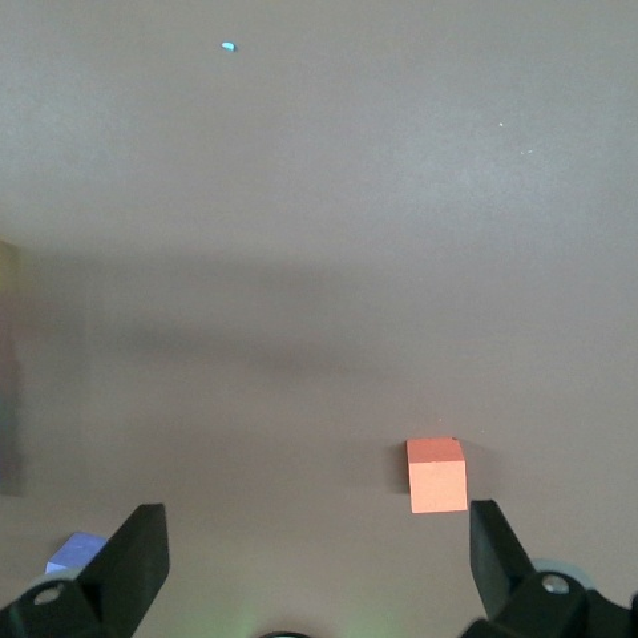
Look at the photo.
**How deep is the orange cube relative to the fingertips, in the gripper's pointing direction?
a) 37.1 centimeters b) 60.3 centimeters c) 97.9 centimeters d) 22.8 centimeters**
a) 37.1 centimeters

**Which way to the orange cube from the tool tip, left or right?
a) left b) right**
b) right

